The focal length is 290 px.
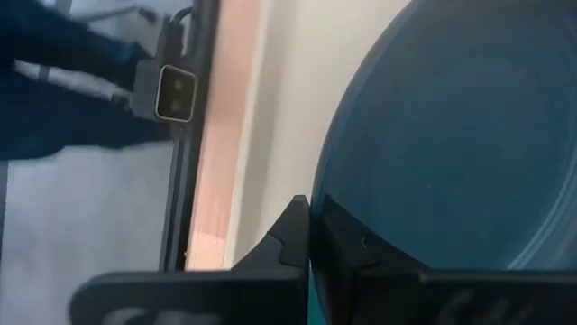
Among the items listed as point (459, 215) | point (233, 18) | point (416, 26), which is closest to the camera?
point (416, 26)

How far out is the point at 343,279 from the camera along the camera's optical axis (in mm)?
71

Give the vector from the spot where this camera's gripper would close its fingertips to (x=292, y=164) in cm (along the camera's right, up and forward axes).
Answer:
(-0.5, 1.5, 14.9)

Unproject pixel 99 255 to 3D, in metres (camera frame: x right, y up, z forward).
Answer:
(-0.954, -0.485, 1.477)

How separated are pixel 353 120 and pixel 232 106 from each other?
18.4cm

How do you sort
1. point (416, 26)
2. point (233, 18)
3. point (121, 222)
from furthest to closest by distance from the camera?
point (121, 222), point (233, 18), point (416, 26)

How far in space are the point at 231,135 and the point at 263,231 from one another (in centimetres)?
9.4

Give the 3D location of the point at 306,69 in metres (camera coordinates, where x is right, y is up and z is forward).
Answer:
(0.017, 0.079, 0.250)

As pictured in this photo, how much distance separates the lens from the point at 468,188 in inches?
5.05

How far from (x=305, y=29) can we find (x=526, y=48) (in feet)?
0.549

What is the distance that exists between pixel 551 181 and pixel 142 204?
1.491 meters

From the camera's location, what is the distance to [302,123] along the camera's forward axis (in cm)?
25.3

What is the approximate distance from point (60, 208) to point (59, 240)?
0.176 meters

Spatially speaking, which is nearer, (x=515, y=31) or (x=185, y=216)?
(x=515, y=31)

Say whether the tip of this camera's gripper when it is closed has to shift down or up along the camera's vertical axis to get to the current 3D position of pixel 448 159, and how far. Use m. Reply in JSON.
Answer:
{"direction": "up", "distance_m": 0.019}

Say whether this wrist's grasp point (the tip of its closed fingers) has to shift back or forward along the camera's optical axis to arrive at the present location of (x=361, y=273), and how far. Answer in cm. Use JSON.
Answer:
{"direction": "back", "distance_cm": 5.1}

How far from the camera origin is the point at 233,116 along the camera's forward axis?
0.274 meters

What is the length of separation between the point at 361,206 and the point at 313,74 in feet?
0.522

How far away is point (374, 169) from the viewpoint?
0.117 m

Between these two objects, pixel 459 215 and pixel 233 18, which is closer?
pixel 459 215

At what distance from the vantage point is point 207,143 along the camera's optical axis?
11.21 inches

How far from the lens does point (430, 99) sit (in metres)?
0.116

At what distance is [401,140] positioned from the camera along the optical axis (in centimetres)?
11.7

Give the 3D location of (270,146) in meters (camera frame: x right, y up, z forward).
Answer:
(-0.014, 0.013, 0.262)

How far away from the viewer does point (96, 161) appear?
147.0 cm

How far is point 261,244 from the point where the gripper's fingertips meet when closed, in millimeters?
44

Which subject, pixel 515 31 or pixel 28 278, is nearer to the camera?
pixel 515 31
